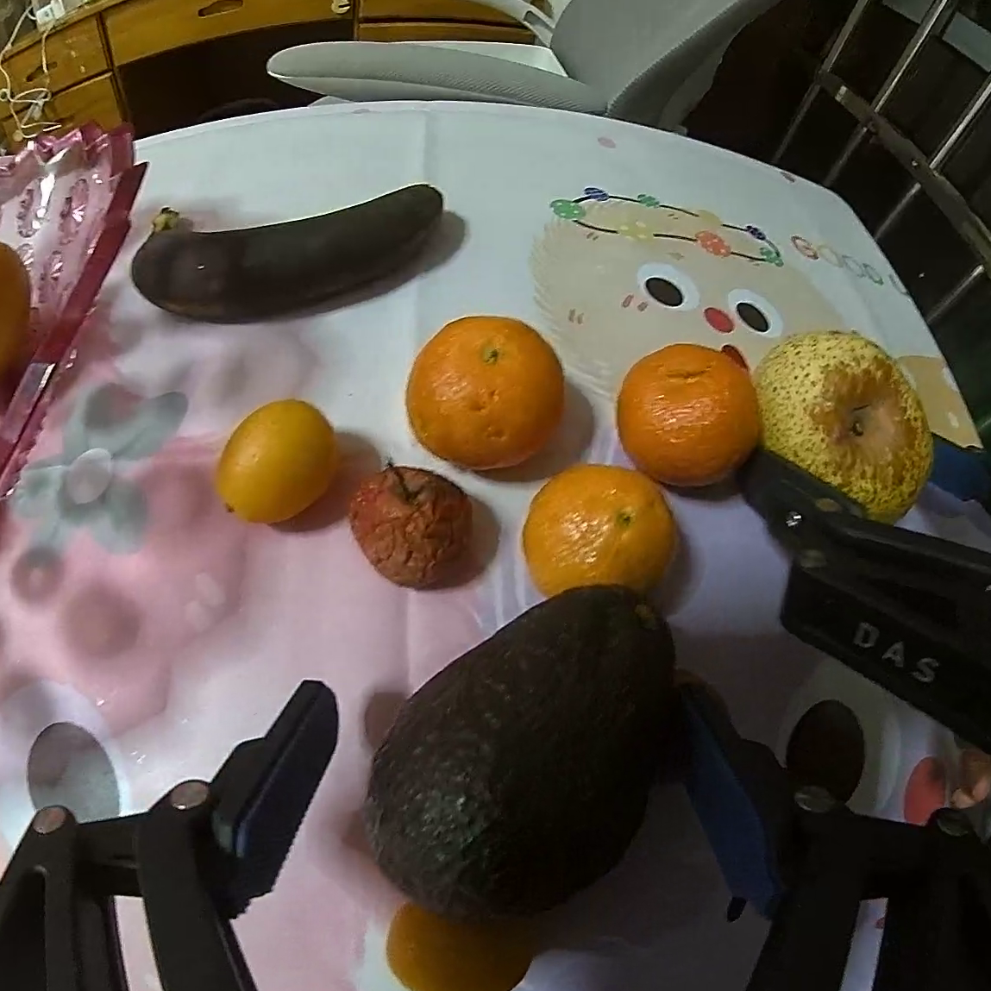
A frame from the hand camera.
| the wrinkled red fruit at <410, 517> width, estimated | 31 mm |
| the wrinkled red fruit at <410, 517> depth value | 128 mm |
